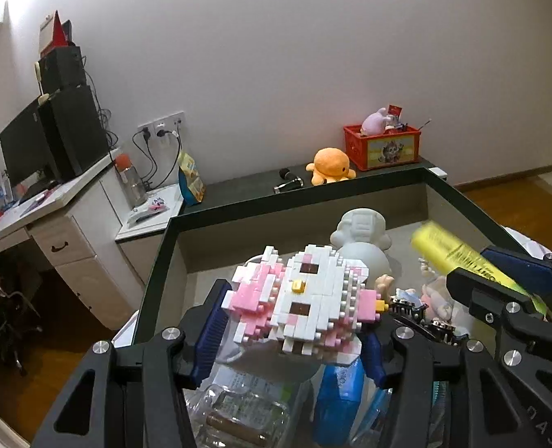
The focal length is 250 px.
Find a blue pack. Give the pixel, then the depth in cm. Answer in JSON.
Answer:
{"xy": [340, 400], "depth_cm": 10.8}

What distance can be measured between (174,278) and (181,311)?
3.1cm

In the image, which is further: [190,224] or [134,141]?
[134,141]

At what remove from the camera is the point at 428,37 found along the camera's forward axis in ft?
2.880

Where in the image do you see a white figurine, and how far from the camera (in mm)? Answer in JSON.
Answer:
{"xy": [363, 236], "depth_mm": 181}

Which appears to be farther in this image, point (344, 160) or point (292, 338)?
point (344, 160)

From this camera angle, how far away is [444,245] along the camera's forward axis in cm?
12.0

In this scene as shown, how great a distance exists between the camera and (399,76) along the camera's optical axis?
1.011 meters

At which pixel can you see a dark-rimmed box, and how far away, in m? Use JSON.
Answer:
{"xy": [291, 196], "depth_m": 0.240}

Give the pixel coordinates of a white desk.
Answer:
(58, 196)

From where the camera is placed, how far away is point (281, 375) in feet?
0.311

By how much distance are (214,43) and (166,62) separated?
229 mm

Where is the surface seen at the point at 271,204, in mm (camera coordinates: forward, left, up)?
(240, 5, 19)

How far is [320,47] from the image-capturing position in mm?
919

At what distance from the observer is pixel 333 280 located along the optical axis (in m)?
0.077

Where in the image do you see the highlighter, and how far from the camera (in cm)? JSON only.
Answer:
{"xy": [455, 253], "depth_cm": 11.3}

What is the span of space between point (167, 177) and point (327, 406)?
1242 millimetres

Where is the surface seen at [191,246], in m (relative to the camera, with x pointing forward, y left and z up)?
(0.245, 0.086, -0.023)

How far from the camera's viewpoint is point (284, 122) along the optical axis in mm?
1106

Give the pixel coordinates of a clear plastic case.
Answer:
(238,412)

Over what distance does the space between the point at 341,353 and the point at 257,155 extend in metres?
1.176

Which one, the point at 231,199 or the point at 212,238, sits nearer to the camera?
the point at 212,238

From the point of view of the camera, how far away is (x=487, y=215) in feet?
0.505
